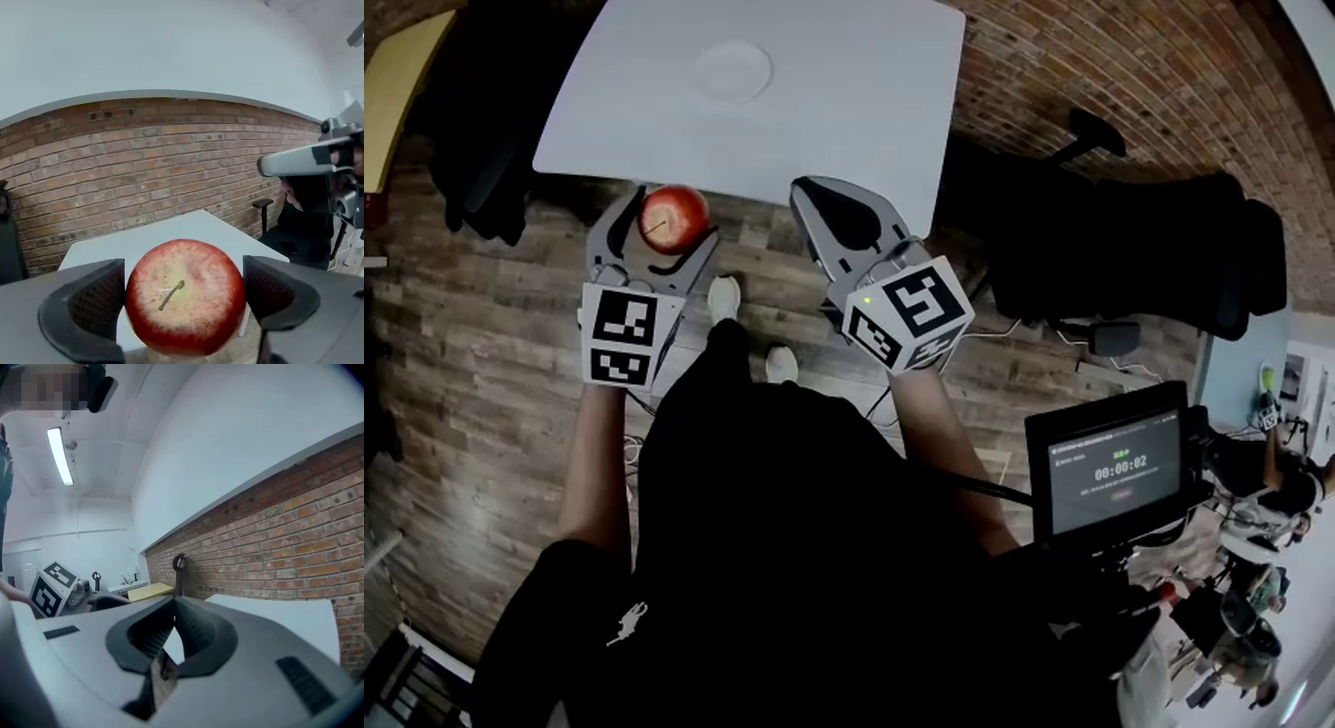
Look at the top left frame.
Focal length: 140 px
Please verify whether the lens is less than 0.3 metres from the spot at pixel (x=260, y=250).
no
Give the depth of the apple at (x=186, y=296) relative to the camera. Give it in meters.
~0.071 metres
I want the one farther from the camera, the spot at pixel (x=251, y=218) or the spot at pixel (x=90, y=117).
the spot at pixel (x=251, y=218)
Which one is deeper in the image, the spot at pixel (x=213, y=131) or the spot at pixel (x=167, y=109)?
the spot at pixel (x=213, y=131)
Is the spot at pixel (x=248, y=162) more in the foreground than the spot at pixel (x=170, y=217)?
no
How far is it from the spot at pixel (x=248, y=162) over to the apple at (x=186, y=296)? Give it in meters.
~1.109 metres
